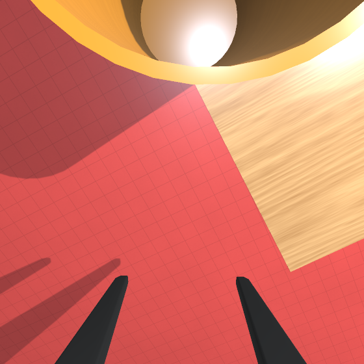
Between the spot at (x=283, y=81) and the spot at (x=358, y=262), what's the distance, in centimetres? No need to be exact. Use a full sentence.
The spot at (x=283, y=81) and the spot at (x=358, y=262) are 14 centimetres apart.
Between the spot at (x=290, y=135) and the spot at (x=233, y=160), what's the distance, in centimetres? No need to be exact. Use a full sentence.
The spot at (x=290, y=135) and the spot at (x=233, y=160) are 4 centimetres apart.
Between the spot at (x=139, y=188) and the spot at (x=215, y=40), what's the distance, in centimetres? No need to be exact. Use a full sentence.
The spot at (x=139, y=188) and the spot at (x=215, y=40) are 10 centimetres apart.
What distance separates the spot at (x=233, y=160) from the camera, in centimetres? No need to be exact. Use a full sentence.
From the lens, the spot at (x=233, y=160) is about 16 centimetres away.
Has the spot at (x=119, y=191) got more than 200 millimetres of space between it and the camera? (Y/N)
N
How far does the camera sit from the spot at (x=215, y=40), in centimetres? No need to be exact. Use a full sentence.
The distance from the camera to the spot at (x=215, y=40) is 14 centimetres.
